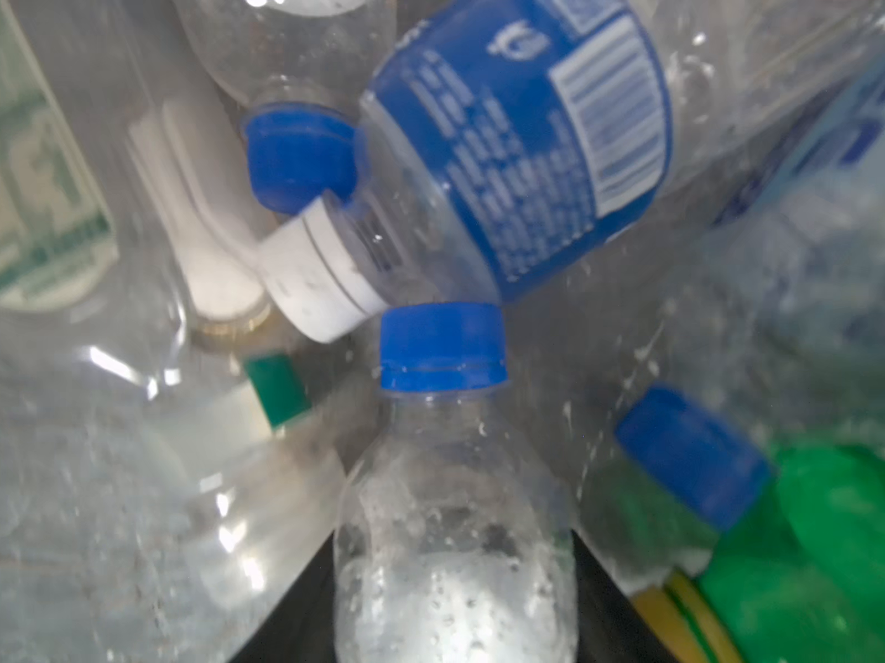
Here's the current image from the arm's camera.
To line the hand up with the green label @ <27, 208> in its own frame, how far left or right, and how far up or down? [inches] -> Move 3.4 inches left and 2.9 inches up.
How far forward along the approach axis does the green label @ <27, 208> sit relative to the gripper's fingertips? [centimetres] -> I'd say 1.9 centimetres.
